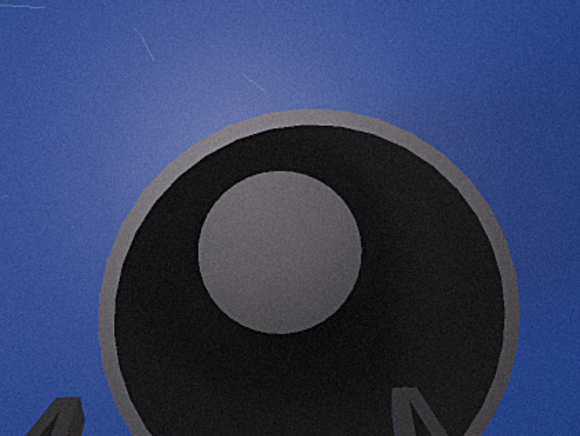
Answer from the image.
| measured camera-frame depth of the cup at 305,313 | 28 centimetres |
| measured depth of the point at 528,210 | 28 centimetres |
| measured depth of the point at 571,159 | 28 centimetres |
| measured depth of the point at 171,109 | 27 centimetres |
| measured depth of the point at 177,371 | 20 centimetres |
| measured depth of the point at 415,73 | 28 centimetres |
